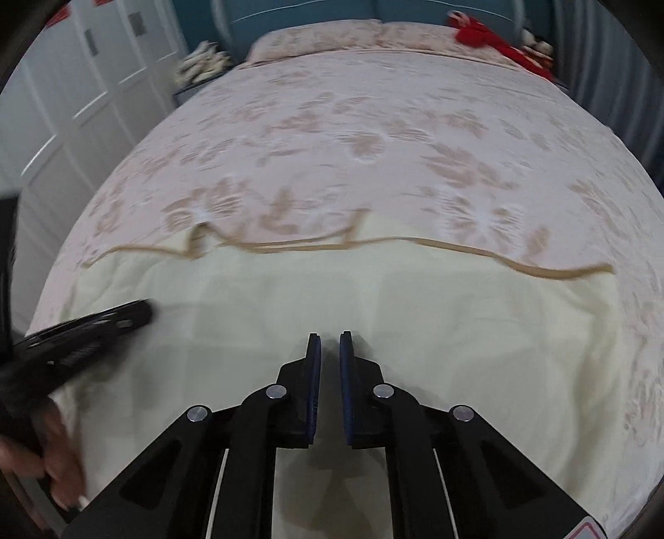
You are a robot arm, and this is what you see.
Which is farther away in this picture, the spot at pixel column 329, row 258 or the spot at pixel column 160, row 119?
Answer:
The spot at pixel column 160, row 119
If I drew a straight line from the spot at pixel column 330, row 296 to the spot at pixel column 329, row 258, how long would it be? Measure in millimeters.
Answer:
27 mm
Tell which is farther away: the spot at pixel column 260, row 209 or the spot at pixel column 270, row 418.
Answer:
The spot at pixel column 260, row 209
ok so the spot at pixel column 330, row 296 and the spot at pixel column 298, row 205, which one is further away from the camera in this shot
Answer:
The spot at pixel column 298, row 205
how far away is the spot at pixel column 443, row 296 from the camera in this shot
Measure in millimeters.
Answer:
138 mm
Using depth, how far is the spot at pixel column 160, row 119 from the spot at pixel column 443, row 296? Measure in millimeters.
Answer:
1926 mm
